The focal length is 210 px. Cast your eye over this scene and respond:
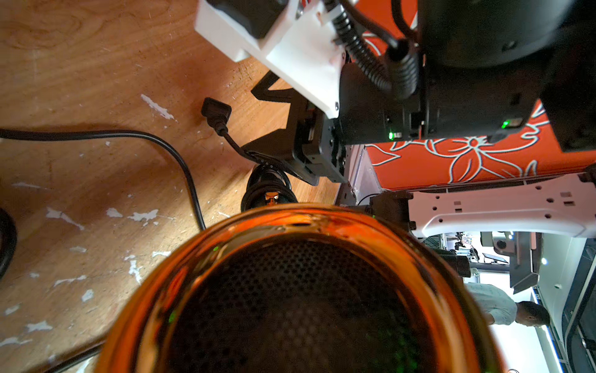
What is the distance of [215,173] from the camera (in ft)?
0.74

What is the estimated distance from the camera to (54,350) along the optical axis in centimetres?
12.5

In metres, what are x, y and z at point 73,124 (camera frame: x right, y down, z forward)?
(-0.157, -0.036, 0.143)

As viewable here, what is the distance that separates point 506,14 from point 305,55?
0.09m

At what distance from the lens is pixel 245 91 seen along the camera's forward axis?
0.28 m

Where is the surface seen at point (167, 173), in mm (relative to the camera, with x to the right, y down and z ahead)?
(-121, -6, 188)

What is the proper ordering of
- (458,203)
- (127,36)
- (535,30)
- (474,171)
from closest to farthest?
(535,30) < (127,36) < (458,203) < (474,171)

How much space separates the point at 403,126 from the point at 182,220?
202 millimetres

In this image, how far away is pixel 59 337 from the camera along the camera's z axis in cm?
12.7

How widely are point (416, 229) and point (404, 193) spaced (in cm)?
6.4

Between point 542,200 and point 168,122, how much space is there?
1.564ft

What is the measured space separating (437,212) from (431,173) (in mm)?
354

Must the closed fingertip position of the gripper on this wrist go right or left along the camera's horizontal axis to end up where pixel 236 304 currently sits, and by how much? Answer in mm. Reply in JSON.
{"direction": "left", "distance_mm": 19}

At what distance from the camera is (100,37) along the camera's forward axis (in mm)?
161

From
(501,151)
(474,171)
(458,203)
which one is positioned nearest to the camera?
(458,203)

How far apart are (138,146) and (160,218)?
0.06m

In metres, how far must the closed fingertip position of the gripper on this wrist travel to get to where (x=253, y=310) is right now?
0.04

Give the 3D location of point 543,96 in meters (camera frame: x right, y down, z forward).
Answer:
(0.124, -0.040, 0.107)

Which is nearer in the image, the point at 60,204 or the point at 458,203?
the point at 60,204

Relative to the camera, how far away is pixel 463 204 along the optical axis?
0.34 meters

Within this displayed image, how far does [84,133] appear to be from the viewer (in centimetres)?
14.5

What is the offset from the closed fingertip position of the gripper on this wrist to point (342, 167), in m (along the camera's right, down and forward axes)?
(0.036, -0.061, 0.086)

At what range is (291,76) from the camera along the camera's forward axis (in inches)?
4.58

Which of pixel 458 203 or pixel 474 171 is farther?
pixel 474 171

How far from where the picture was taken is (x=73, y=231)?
13.7 centimetres

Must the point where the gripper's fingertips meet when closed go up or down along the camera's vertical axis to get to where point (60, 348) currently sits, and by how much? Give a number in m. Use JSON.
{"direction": "down", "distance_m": 0.045}

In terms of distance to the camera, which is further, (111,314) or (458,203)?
(458,203)
